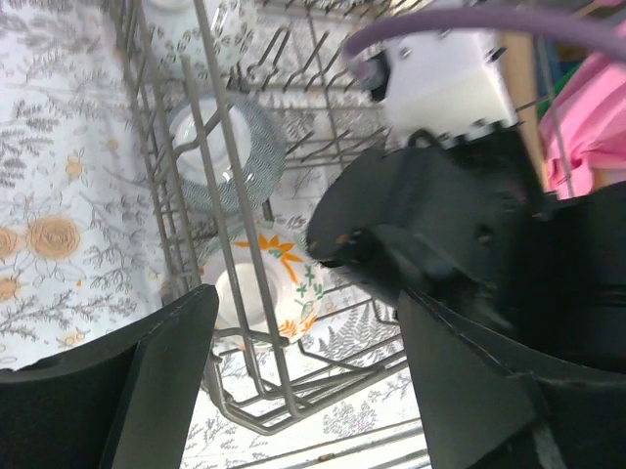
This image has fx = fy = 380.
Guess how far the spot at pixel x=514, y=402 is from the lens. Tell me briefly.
0.063 metres or so.

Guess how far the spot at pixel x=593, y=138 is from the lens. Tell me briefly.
0.656 metres or so.

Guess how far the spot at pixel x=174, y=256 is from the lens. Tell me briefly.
0.382 metres or so.

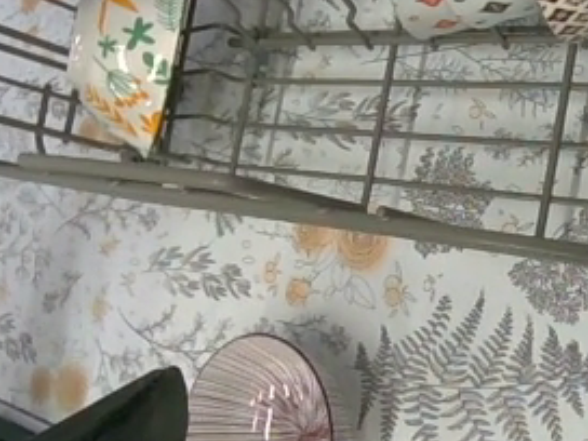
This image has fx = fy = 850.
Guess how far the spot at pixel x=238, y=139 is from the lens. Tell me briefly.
0.537 metres or so.

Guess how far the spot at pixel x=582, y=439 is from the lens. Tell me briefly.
0.392 metres or so.

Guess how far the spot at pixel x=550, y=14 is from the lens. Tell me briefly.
0.334 metres or so.

